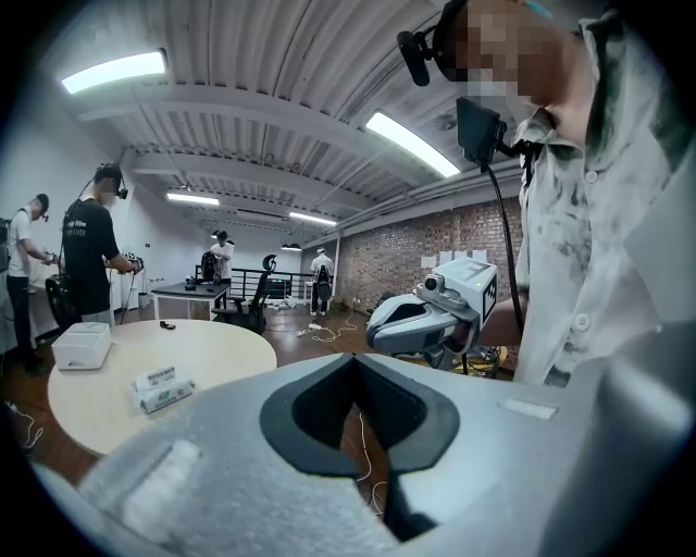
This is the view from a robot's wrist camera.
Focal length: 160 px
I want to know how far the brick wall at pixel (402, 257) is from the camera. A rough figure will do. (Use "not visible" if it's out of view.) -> 308 centimetres
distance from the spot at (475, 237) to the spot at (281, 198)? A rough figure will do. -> 414 centimetres
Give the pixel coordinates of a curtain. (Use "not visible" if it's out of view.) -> not visible
